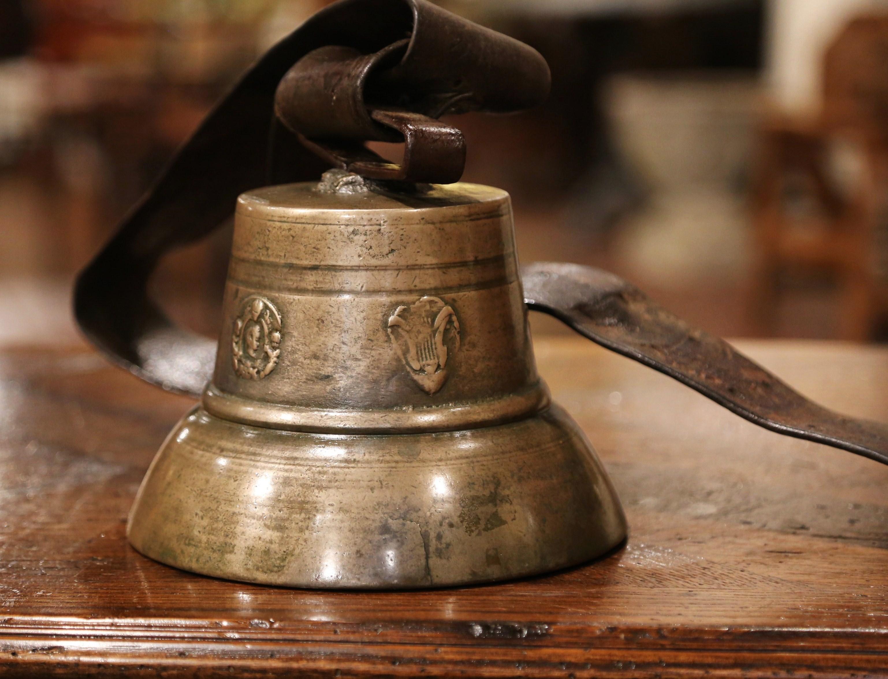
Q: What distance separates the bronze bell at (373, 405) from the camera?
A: Depth: 24.9in.
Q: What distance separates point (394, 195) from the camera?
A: Depth: 25.6in.
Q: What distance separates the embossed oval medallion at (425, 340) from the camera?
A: Depth: 24.9in.
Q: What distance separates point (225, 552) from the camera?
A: Depth: 24.9in.
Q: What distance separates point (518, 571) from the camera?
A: Depth: 24.9in.
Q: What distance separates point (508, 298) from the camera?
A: Depth: 25.9in.
